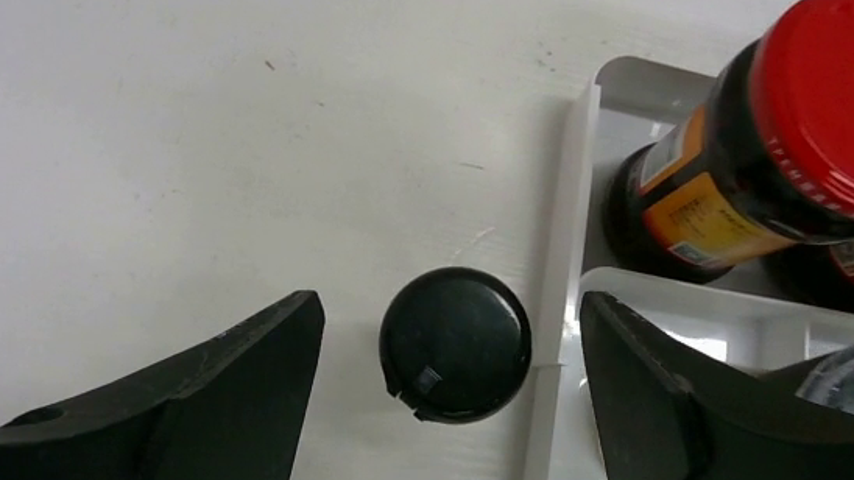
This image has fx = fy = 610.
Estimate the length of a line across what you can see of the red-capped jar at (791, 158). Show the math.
Physical span ≈ 6.1 cm
Edge pixels: (757, 43), (818, 244)
Apparent span = √((818 - 757)² + (244 - 43)²) = 210 px
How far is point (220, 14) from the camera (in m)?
0.28
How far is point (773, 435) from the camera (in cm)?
6.1
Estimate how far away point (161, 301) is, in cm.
25.1
